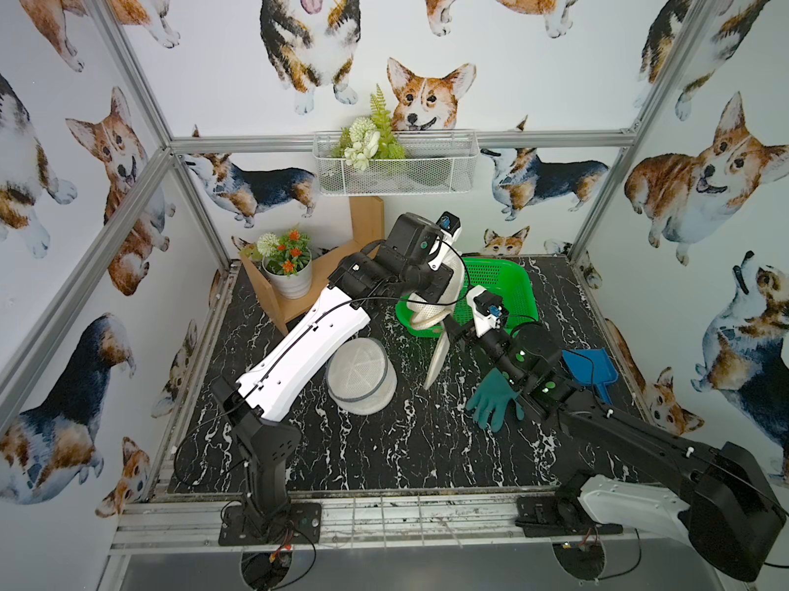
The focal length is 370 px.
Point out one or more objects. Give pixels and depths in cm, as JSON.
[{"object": "teal rubber glove", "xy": [490, 398], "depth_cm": 90.9}, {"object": "wooden shelf stand", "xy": [367, 228], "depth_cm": 106.2}, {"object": "artificial fern and white flowers", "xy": [365, 140], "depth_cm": 80.9}, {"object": "green plastic basket", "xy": [513, 285], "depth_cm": 108.7}, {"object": "artificial flower plant in pot", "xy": [286, 258], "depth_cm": 94.2}, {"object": "white plant pot", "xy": [292, 286], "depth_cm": 98.9}]
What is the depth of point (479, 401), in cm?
90.1
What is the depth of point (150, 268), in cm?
86.1
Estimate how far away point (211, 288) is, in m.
1.197
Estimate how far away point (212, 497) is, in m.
0.809
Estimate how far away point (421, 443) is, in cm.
86.1
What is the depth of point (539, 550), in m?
0.726
